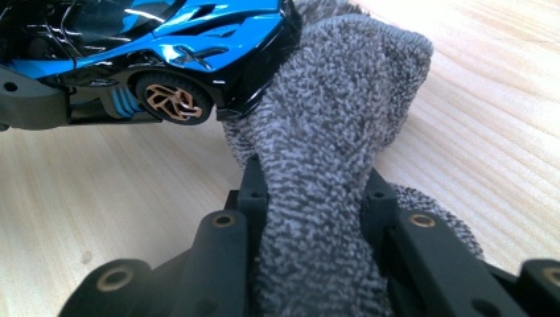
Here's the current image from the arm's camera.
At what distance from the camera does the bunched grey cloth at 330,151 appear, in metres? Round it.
0.08
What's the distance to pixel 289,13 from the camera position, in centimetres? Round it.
8
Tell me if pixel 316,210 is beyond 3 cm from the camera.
Yes
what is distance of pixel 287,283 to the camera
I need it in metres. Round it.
0.06
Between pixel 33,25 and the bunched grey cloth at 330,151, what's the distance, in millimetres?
101
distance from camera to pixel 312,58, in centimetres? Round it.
8
